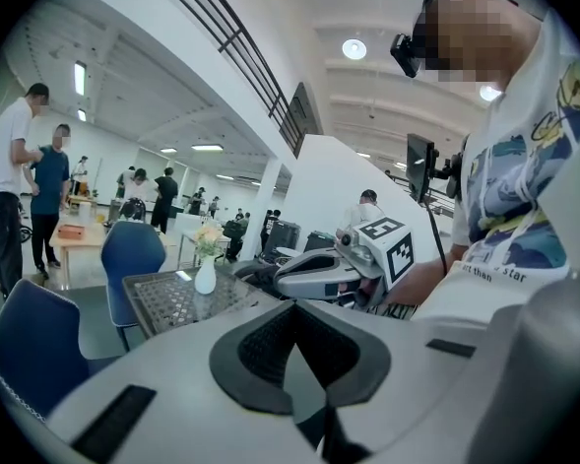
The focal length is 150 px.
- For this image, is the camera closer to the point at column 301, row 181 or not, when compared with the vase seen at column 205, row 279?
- nope
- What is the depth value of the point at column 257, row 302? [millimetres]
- 757 mm
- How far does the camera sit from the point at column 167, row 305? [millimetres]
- 489 mm
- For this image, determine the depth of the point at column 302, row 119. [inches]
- 223.0 in
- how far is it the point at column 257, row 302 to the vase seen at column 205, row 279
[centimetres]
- 30.0 cm
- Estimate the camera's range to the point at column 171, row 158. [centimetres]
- 481.8 cm
